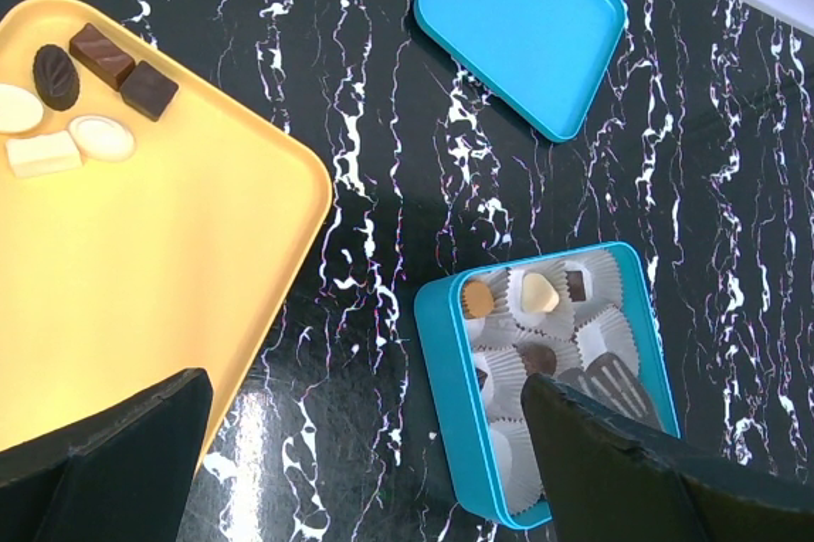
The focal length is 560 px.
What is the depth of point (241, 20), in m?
0.392
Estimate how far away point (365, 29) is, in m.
0.432
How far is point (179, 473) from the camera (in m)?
0.127
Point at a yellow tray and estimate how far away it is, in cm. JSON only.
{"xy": [74, 287], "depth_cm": 32.9}
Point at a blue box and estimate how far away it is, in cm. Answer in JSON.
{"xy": [438, 312], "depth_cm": 39.1}
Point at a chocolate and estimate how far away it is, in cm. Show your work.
Position in the image: (146, 90)
Opposite edges: (136, 108), (159, 72)
Size in the image = √((159 - 136)² + (108 - 72)²) = 43 px
Actual size ≈ 2.7 cm
Depth = focal length × actual size / size in the image = 560 × 2.7 / 43 = 35.2 cm
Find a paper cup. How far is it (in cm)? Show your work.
Position in the image: (521, 480)
Opposite edges: (506, 418), (527, 508)
Size in the image = √((527 - 506)² + (508 - 418)²) = 92 px
Actual size ≈ 7.1 cm
Depth = focal length × actual size / size in the image = 560 × 7.1 / 92 = 43.2 cm
